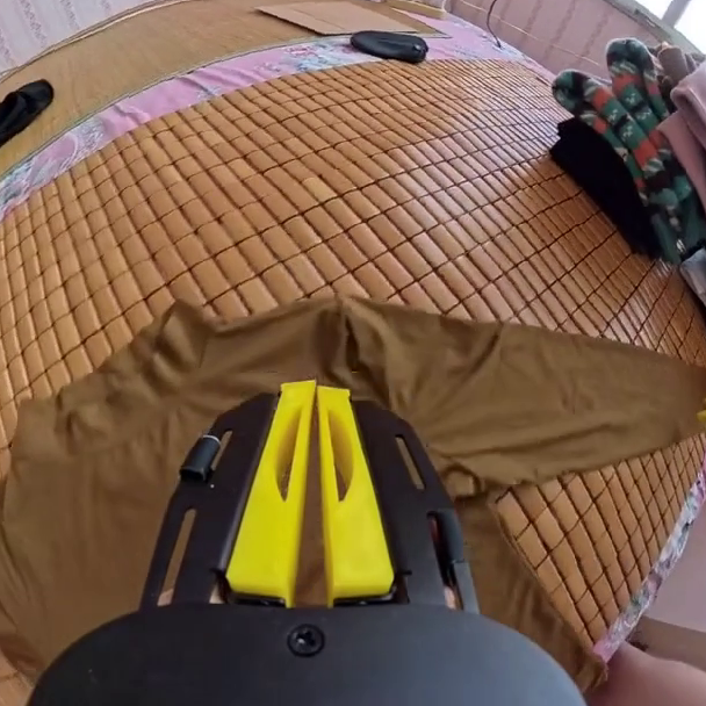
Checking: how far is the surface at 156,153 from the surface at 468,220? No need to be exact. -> 44 centimetres.
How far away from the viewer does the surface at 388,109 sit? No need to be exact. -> 48 centimetres.
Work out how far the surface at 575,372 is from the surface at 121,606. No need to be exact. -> 54 centimetres.
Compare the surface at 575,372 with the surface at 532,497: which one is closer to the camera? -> The surface at 532,497.
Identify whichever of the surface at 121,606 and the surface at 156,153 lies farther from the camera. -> The surface at 156,153.
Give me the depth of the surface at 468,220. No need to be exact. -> 41 centimetres.
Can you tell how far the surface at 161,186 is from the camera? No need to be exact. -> 35 centimetres.
